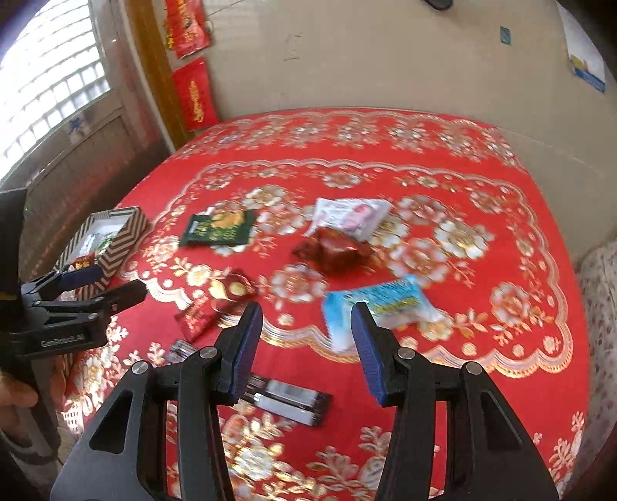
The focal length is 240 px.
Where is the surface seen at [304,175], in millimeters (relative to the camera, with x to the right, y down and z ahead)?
(-2, -111, 330)

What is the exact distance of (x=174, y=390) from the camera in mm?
62

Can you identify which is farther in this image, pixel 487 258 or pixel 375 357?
pixel 487 258

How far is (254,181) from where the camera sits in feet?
1.125

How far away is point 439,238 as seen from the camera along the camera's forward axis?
21.4 cm

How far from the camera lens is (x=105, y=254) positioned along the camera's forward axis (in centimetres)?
24.7

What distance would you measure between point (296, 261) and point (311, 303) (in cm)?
4.9

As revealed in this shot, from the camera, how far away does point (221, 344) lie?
0.083 meters

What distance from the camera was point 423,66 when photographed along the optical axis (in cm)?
38.0

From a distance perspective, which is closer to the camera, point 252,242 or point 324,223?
point 324,223

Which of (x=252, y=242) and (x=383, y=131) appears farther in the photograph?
(x=383, y=131)

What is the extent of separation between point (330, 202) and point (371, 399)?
19.7 cm

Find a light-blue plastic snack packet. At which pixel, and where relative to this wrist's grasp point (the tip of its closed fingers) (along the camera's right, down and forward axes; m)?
[380,305], offset (0.051, 0.000, 0.027)

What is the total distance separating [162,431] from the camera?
0.050 metres

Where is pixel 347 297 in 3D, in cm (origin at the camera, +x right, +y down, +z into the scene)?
(3.0, 3.3, 17.0)

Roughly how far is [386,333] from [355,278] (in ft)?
0.375

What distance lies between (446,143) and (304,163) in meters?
0.262

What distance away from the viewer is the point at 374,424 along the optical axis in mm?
124
